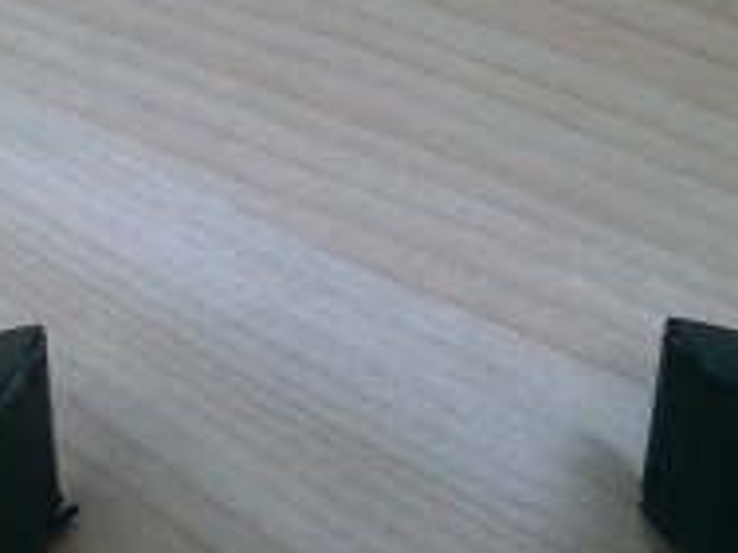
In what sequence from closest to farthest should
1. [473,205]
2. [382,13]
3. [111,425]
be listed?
[111,425] → [473,205] → [382,13]

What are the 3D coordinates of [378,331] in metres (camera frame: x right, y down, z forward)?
(0.001, 0.007, 0.115)

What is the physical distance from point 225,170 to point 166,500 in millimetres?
51

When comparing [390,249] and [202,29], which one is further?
[202,29]

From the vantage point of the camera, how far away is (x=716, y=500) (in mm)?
79

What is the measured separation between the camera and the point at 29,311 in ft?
0.37

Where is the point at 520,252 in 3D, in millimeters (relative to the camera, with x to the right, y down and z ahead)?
(21, -3, 123)

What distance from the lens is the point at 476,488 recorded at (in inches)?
4.11

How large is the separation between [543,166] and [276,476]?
63mm

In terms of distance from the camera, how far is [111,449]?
0.10 metres

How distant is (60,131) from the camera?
129 mm

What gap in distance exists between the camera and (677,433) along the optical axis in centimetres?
8.4

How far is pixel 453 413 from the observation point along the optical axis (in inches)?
4.30

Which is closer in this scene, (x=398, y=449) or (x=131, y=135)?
(x=398, y=449)

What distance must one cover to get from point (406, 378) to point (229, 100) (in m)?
0.05

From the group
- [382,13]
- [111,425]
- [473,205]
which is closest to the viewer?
[111,425]

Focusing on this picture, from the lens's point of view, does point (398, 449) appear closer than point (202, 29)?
Yes

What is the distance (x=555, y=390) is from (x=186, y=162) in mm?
62

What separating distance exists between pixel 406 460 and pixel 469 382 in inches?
0.54

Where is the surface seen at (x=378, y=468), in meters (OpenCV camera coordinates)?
(0.001, 0.024, 0.105)

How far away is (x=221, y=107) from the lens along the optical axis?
0.438 feet

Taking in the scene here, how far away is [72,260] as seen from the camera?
4.58 inches

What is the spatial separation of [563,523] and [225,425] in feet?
0.14
